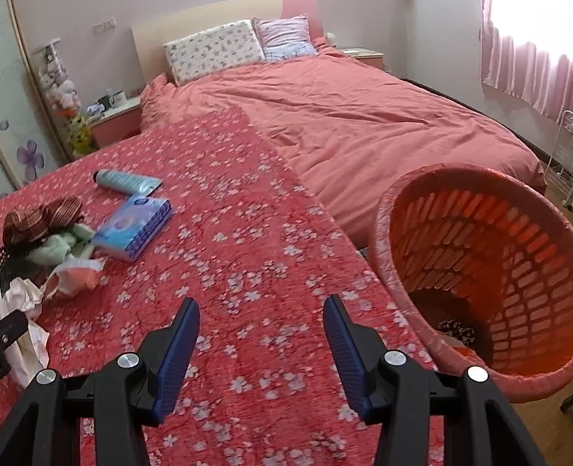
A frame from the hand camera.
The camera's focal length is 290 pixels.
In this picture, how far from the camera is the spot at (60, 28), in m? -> 1.22m
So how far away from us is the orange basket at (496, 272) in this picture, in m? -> 0.33m
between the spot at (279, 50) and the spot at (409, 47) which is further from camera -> The spot at (409, 47)
